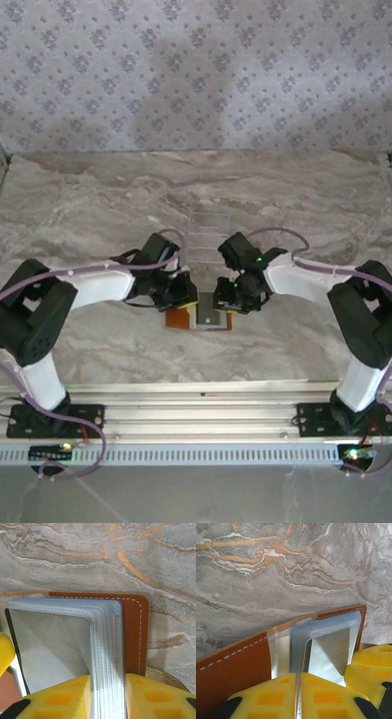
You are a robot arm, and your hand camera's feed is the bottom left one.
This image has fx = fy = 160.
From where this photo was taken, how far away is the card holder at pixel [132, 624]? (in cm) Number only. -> 8.0
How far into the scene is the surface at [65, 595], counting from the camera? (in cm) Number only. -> 9.4
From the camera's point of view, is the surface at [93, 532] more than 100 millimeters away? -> no
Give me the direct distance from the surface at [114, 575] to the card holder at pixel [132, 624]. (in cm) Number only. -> 2.6
